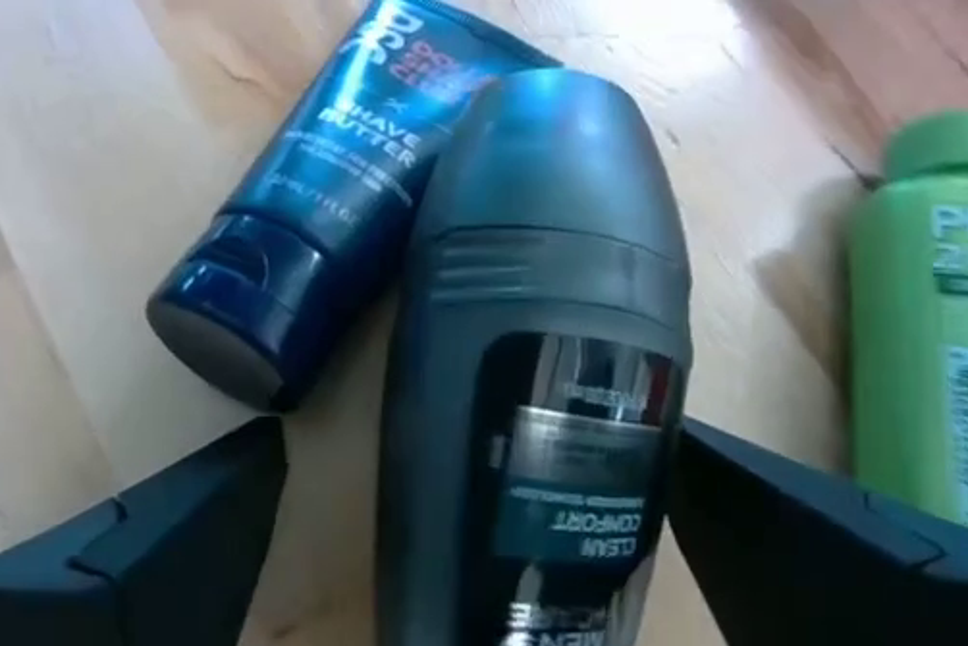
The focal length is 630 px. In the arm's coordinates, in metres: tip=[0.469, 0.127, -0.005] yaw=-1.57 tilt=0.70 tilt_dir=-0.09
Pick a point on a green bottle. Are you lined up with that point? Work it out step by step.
Green bottle: at (945, 290)
Spot straight below the gripper: (483, 454)
Offset right in the image: about 0.083 m
Offset up in the image: about 0.029 m
Image right, in the arm's axes = (cos(yaw), sin(yaw)) = (cos(-1.57), sin(-1.57)) = (0.001, -1.000)
Image up, in the arm's axes = (-sin(yaw), cos(yaw)) = (1.000, 0.001)
Move = offset right * image right + offset up * image up = 0.083 * (0.001, -1.000) + 0.029 * (1.000, 0.001) = (0.029, -0.083) m
New position = tip + move = (0.469, 0.127) + (0.029, -0.083) = (0.498, 0.044) m
Length of the move = sqrt(0.029^2 + (-0.083)^2) = 0.088 m
Lined up (within 0.02 m)? 0.088 >= 0.02, so no
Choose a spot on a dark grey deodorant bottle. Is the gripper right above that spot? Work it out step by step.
Dark grey deodorant bottle: at (550, 386)
Spot straight below the gripper: (483, 454)
Offset right in the image: about 0.002 m
Offset up in the image: about 0.002 m
Image right, in the arm's axes = (cos(yaw), sin(yaw)) = (cos(-1.57), sin(-1.57)) = (0.001, -1.000)
Image up, in the arm's axes = (-sin(yaw), cos(yaw)) = (1.000, 0.001)
Move = offset right * image right + offset up * image up = 0.002 * (0.001, -1.000) + 0.002 * (1.000, 0.001) = (0.002, -0.002) m
New position = tip + move = (0.469, 0.127) + (0.002, -0.002) = (0.471, 0.125) m
Length of the move = sqrt(0.002^2 + (-0.002)^2) = 0.003 m
Lined up (within 0.02 m)? 0.003 < 0.02, so yes
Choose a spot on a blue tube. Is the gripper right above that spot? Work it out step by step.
Blue tube: at (326, 193)
Spot straight below the gripper: (483, 454)
Offset right in the image: about -0.028 m
Offset up in the image: about 0.036 m
Image right, in the arm's axes = (cos(yaw), sin(yaw)) = (cos(-1.57), sin(-1.57)) = (0.001, -1.000)
Image up, in the arm's axes = (-sin(yaw), cos(yaw)) = (1.000, 0.001)
Move = offset right * image right + offset up * image up = -0.028 * (0.001, -1.000) + 0.036 * (1.000, 0.001) = (0.036, 0.028) m
New position = tip + move = (0.469, 0.127) + (0.036, 0.028) = (0.505, 0.155) m
Length of the move = sqrt(0.036^2 + 0.028^2) = 0.046 m
Lined up (within 0.02 m)? 0.046 >= 0.02, so no
